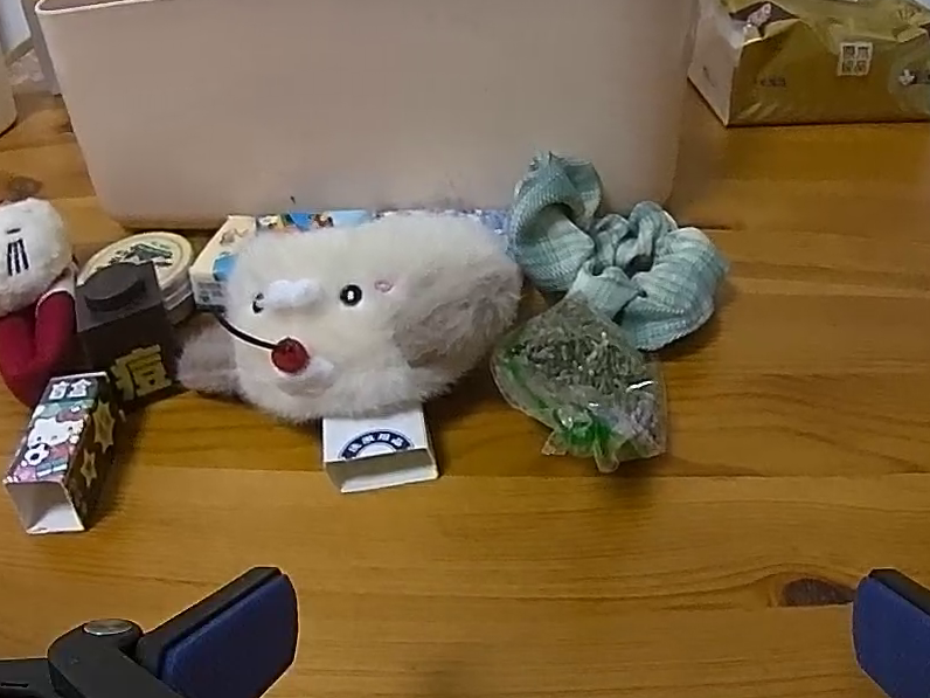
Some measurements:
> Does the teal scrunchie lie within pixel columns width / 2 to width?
Yes.
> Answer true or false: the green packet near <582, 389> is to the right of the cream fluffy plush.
True.
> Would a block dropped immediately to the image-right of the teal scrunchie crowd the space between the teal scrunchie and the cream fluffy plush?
No.
